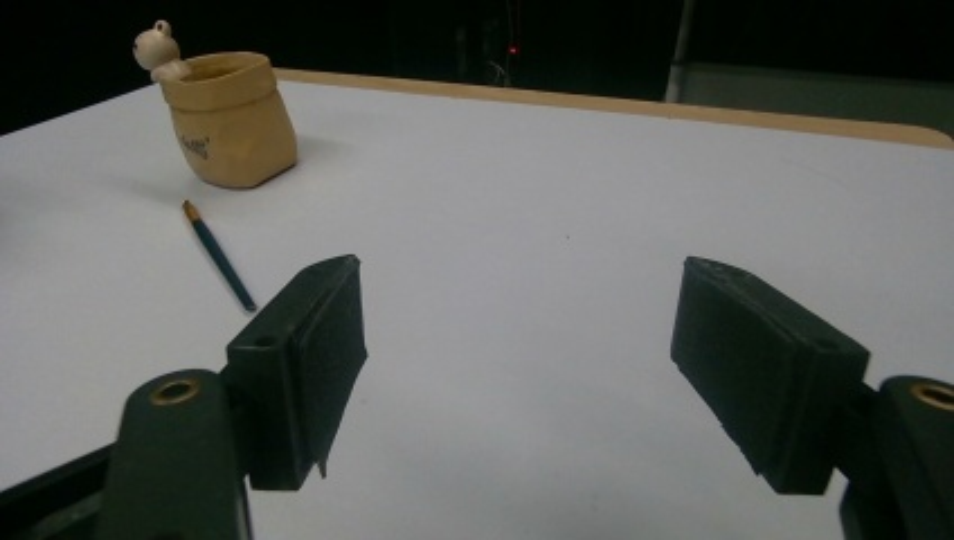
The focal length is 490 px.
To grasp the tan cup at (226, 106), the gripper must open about 3 inches.
